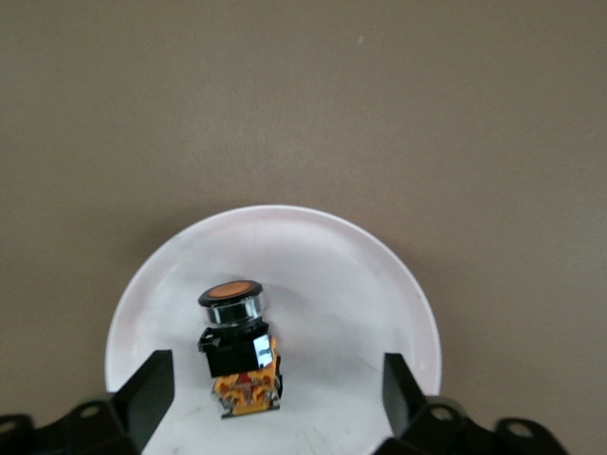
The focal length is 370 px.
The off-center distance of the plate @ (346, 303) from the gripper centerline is 1.4 in right.
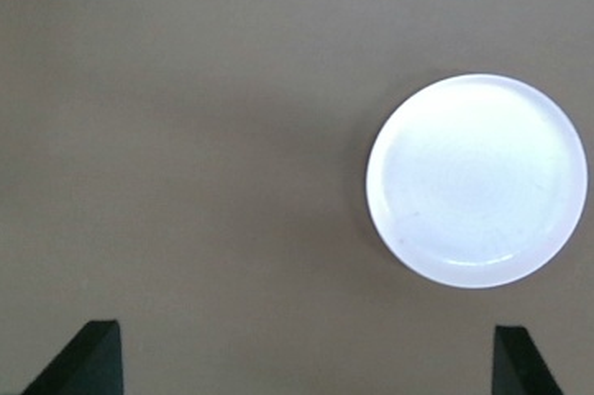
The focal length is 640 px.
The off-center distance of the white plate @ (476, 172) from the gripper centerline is 4.7 in right.
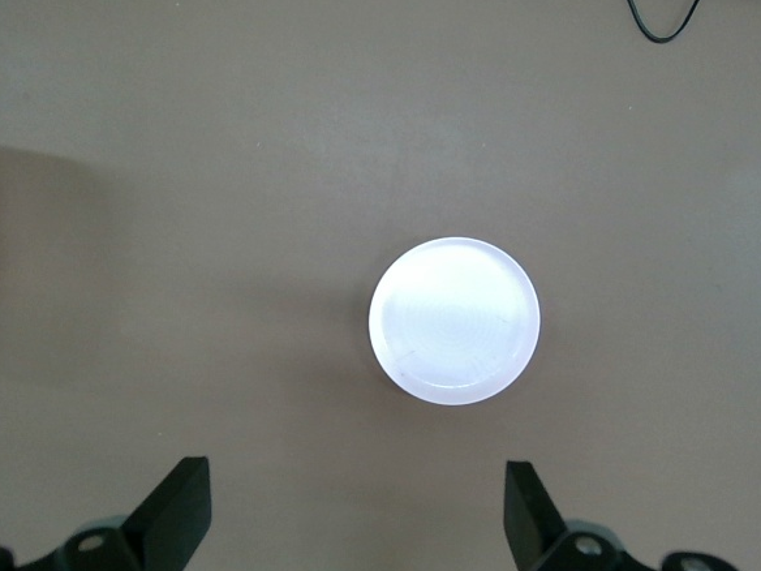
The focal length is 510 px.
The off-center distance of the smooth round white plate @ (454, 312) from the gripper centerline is 3.1 in right.
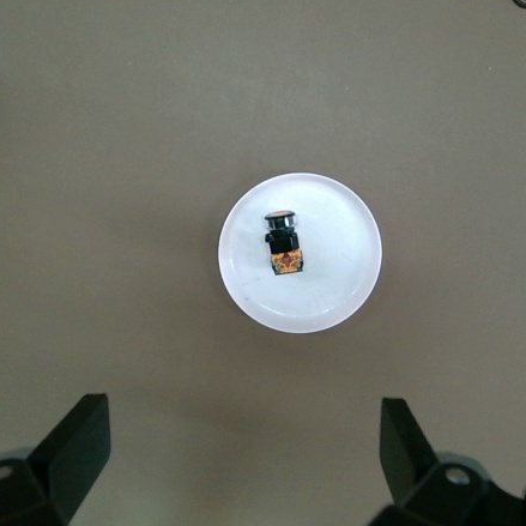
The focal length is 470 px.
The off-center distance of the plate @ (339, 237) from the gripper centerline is 3.3 in right.
